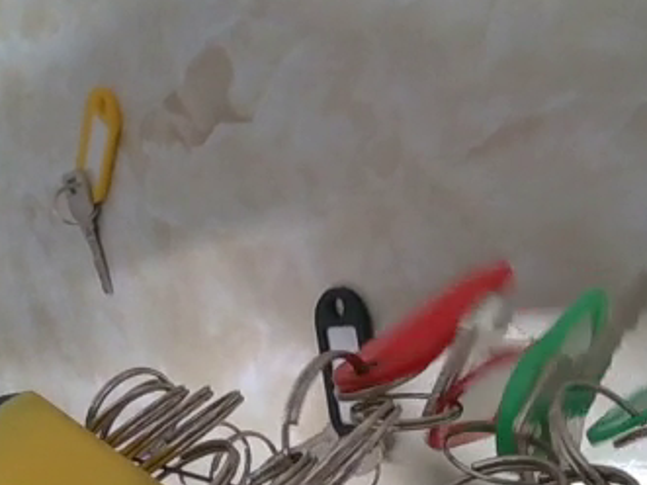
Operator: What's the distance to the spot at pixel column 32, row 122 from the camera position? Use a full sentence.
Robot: From where the picture was taken, the spot at pixel column 32, row 122 is about 0.345 m away.
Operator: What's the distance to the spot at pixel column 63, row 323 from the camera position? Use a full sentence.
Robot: From where the picture was taken, the spot at pixel column 63, row 323 is about 0.364 m away.
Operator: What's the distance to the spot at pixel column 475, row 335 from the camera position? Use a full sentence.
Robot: From where the picture was taken, the spot at pixel column 475, row 335 is about 0.196 m away.
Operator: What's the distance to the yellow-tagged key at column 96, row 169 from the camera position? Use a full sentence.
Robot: From where the picture was taken, the yellow-tagged key at column 96, row 169 is about 0.311 m away.
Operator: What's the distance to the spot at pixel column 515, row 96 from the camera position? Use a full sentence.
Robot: From where the picture was taken, the spot at pixel column 515, row 96 is about 0.178 m away.
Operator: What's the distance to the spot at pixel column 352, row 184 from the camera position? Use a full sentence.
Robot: From where the picture was taken, the spot at pixel column 352, row 184 is about 0.218 m away.
